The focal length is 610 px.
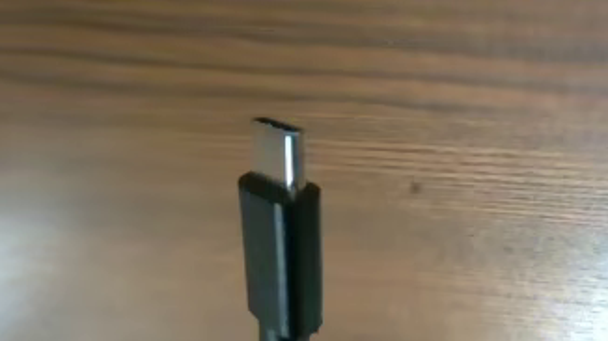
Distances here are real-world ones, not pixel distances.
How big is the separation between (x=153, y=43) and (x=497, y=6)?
0.11 m

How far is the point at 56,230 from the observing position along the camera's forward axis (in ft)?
0.75

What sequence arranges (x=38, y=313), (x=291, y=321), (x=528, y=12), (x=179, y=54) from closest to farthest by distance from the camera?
(x=291, y=321) < (x=528, y=12) < (x=179, y=54) < (x=38, y=313)

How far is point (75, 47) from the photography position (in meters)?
0.20

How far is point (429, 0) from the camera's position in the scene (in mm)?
181

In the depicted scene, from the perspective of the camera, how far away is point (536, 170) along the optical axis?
0.628 feet

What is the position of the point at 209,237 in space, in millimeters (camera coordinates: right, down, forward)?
(-34, 25, 218)

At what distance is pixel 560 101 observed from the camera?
184mm

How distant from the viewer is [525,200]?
19.5cm

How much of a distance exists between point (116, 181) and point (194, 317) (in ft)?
0.20

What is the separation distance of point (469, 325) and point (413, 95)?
85 mm

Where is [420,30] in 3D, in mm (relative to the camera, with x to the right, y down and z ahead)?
(35, -41, 184)

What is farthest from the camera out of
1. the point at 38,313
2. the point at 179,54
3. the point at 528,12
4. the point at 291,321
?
the point at 38,313

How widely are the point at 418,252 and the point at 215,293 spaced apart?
7.7cm

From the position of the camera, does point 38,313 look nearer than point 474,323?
No

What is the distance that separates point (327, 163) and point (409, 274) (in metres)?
0.05

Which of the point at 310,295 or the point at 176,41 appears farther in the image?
the point at 176,41

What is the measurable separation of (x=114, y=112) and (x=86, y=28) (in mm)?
29

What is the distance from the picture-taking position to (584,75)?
18.0 cm

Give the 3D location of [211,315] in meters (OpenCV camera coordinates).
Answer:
(-0.036, 0.056, 0.230)

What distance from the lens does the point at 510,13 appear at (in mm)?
178

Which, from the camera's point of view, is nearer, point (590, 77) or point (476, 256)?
point (590, 77)

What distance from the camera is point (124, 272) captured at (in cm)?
23.0
